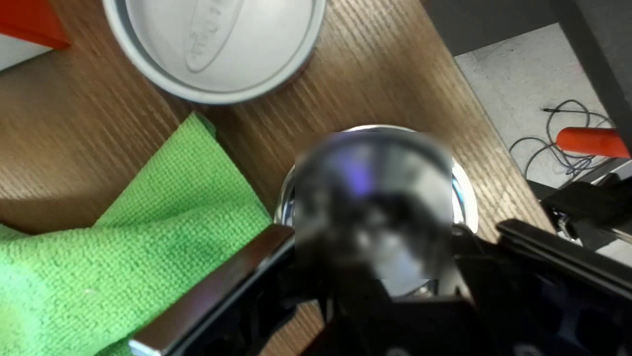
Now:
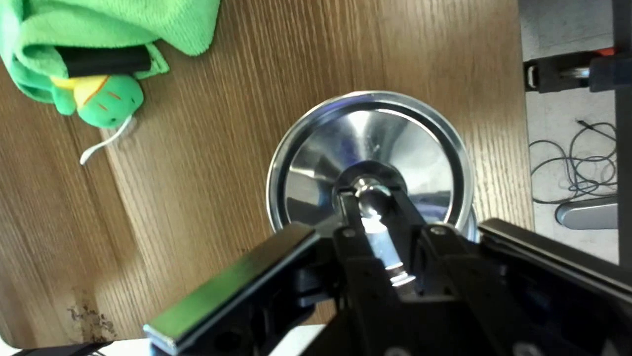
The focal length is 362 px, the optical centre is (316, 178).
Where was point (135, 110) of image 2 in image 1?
out of view
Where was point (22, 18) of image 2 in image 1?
out of view
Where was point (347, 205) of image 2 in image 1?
moved
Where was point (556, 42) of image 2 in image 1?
[490, 51]
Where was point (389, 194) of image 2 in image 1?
moved
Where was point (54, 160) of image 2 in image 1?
out of view
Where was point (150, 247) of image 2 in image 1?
out of view
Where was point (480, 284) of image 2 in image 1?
on the gripper
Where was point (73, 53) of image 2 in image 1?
out of view
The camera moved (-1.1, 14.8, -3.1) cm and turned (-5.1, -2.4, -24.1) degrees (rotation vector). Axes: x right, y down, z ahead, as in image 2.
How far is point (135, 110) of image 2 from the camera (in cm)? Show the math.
Same point in image 1: out of view, so can't triangulate
Estimated depth: about 25.8 cm
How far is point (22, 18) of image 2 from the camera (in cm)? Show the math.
Same point in image 1: out of view, so can't triangulate
Estimated depth: about 20.7 cm
